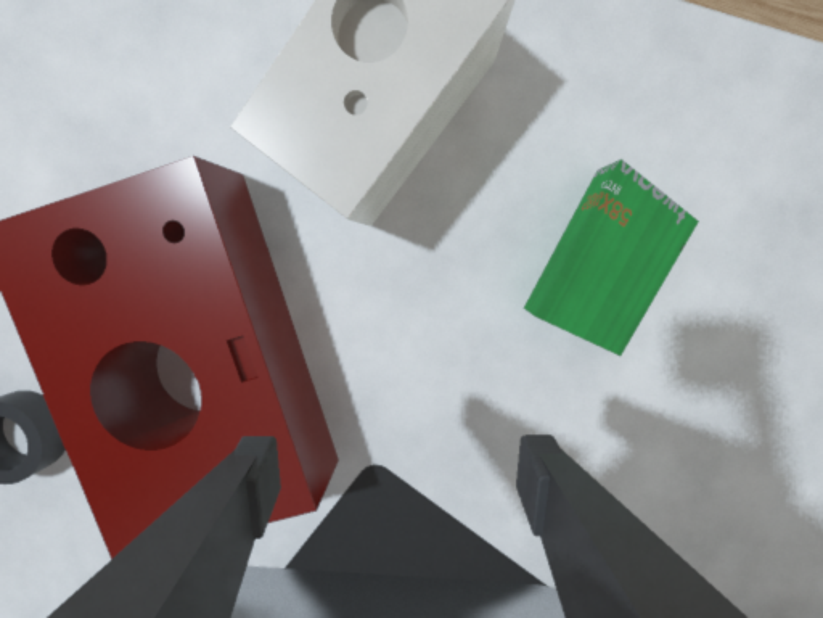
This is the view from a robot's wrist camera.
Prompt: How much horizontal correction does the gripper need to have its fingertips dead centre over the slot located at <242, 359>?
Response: 0.076m

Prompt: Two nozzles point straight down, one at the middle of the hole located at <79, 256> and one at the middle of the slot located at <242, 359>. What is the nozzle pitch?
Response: 0.084m

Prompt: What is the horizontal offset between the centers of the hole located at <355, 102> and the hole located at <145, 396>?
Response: 0.158m

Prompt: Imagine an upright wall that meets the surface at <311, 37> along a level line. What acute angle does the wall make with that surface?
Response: 90°

